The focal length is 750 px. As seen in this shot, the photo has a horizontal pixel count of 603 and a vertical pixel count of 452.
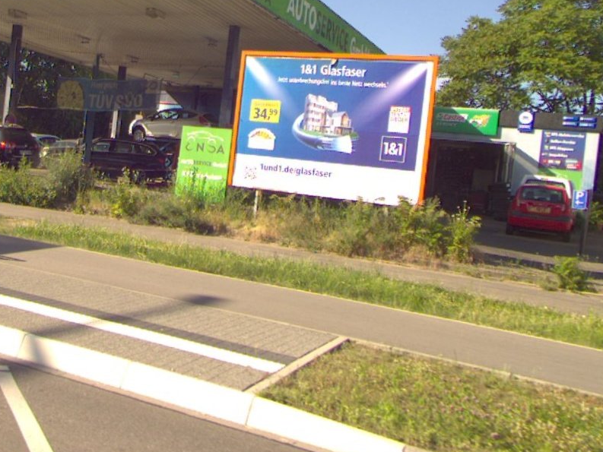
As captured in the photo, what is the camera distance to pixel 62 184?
1637 centimetres

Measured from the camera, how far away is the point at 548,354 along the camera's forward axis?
816 centimetres

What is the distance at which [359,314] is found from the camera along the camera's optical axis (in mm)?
8929

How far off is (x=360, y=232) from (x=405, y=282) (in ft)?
8.96

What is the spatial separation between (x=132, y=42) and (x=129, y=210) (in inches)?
423

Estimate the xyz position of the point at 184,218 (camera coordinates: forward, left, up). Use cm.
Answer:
(1477, 232, 13)

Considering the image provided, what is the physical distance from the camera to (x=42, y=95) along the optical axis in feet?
163

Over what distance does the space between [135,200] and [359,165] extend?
15.7ft

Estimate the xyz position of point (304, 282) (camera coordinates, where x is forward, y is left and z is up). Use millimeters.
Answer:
(10183, -1, -707)

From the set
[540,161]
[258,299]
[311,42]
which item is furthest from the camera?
[540,161]

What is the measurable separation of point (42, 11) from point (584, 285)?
15.6m

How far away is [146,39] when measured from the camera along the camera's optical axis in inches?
938

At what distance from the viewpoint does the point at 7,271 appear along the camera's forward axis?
28.0 feet

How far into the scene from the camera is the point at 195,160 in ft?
52.0

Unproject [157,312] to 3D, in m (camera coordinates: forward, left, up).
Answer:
(7.49, 1.45, -0.85)

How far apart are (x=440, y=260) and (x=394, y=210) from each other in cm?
132

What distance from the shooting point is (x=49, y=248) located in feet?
35.3

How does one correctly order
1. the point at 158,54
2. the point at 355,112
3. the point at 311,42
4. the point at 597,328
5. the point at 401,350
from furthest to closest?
the point at 158,54 → the point at 311,42 → the point at 355,112 → the point at 597,328 → the point at 401,350

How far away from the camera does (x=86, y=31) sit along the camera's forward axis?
2321 cm

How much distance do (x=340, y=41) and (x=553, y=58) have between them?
17.0 metres

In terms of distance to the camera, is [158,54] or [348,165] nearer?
[348,165]

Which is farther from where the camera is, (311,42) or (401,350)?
(311,42)

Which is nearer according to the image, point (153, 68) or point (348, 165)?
point (348, 165)
